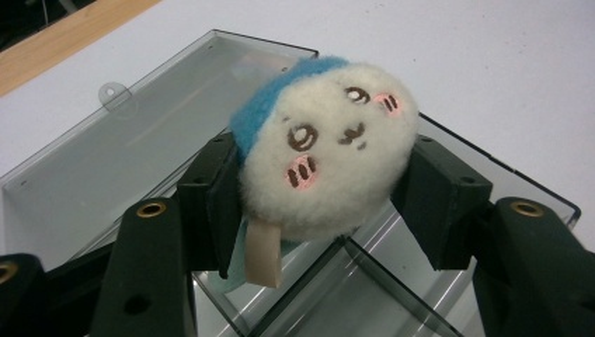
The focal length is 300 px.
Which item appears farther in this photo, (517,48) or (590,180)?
(517,48)

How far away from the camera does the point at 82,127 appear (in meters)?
0.213

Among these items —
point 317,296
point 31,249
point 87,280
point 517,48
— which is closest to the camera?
point 87,280

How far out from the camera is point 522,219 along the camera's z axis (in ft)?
0.209

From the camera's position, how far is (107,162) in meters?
0.197

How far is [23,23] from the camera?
1.341 meters

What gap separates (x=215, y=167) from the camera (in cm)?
7.7

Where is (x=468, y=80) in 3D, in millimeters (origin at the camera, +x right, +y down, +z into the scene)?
(115, -58, 202)

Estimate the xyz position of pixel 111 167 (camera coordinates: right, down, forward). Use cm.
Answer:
(-11.9, 0.0, 19.5)

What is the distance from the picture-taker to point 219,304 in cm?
14.5

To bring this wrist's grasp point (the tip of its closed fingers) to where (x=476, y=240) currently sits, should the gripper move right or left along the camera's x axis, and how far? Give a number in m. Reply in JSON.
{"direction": "right", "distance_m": 0.031}

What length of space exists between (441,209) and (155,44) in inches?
10.34

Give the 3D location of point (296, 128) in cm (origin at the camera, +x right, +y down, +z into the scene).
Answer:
(0.0, -1.0, 7.6)

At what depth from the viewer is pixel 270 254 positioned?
82 mm

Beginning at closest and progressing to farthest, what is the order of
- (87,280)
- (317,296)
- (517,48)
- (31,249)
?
(87,280) → (317,296) → (31,249) → (517,48)

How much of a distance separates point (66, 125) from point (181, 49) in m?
0.102

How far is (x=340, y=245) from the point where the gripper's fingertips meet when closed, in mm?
46

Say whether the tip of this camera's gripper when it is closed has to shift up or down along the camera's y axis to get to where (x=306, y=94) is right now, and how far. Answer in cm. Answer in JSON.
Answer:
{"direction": "up", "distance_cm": 2.5}

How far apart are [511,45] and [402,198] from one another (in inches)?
7.74

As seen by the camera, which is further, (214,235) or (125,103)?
(125,103)

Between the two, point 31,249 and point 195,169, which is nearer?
point 195,169

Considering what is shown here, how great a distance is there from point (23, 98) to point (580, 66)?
1.324 ft

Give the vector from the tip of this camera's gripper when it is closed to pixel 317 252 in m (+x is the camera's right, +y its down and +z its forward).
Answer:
(0.000, 0.036, 0.042)

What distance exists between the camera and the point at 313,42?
23.4 cm

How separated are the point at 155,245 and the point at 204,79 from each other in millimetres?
188

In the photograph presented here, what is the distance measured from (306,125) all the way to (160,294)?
0.155 ft

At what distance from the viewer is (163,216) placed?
0.068 meters
